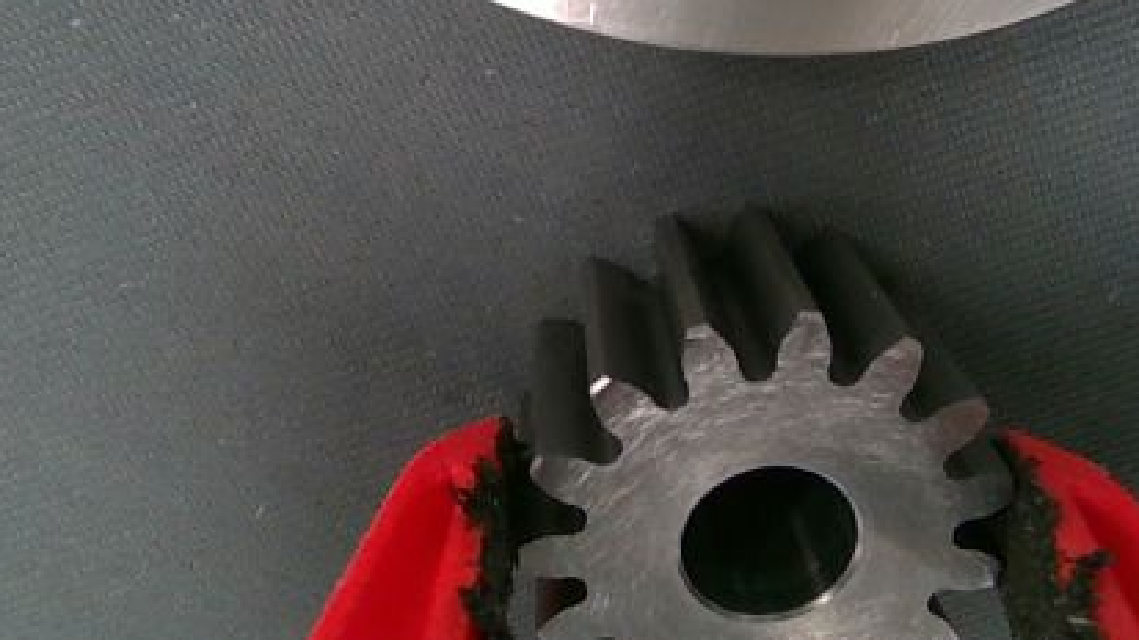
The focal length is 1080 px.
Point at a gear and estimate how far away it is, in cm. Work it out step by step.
Pixel: (748, 428)
Edge pixels: (529, 468), (1006, 477)
Size in the image = √((1006 − 529)² + (477 − 468)²) = 477 px
True size ≈ 3.8 cm
Distance = focal length × true size / size in the image = 1080 × 3.8 / 477 = 8.6 cm
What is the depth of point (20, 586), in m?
0.113
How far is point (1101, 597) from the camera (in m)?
0.074
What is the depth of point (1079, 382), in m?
0.117
